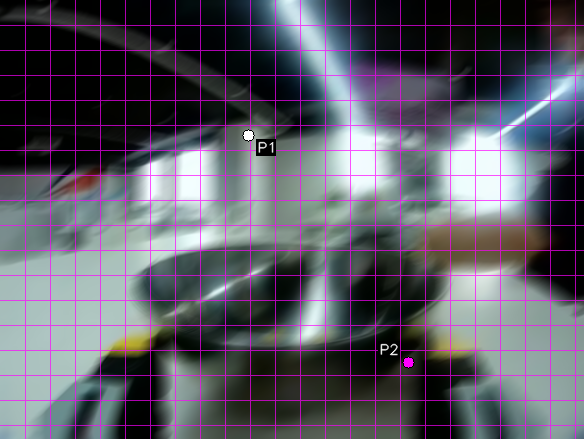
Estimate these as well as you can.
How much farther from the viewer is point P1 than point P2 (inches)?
about 157.4 in
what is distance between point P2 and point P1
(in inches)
about 175.4 in
